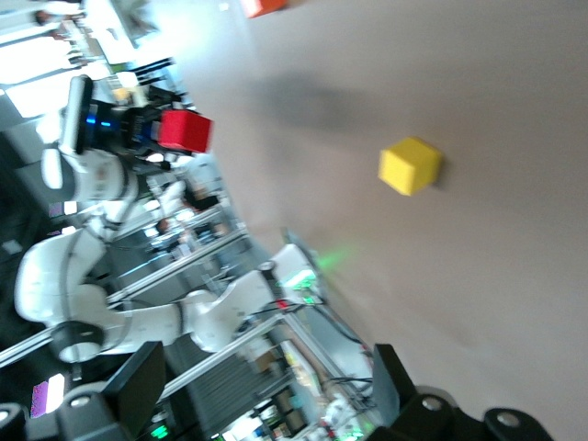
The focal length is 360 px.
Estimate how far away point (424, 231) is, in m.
0.53
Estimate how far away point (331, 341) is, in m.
1.23
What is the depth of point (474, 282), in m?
0.49
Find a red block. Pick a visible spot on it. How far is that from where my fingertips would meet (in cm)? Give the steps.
Where the fingertips would meet: pixel (272, 351), depth ≈ 16.4 cm
Red block: pixel (185, 130), depth ≈ 47.3 cm
Ahead = object depth − fingertip depth = 47.3 − 16.4 = 30.9 cm
Right of the fingertips ≈ -13.8 cm
Down from the fingertips ≈ -18.1 cm
Straight-line distance = √(ahead² + right² + down²) = √(30.9² + (-13.8)² + (-18.1)²) = 38.4 cm
